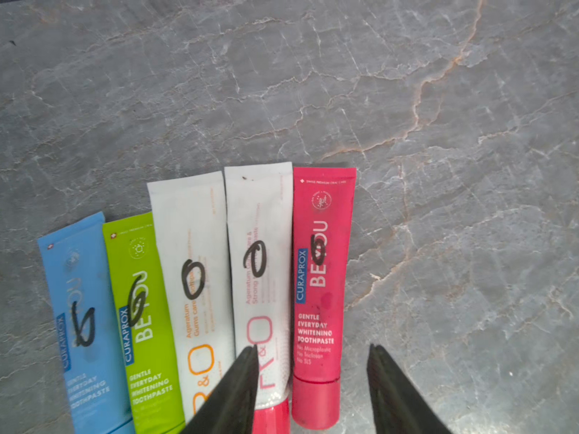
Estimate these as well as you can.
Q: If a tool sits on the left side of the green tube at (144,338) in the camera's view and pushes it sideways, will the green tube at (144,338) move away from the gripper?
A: no
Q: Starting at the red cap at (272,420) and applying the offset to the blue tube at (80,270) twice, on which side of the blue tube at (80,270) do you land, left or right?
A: left
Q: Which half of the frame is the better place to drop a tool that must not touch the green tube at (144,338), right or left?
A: right
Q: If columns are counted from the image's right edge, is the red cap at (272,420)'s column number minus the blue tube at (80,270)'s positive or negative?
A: negative
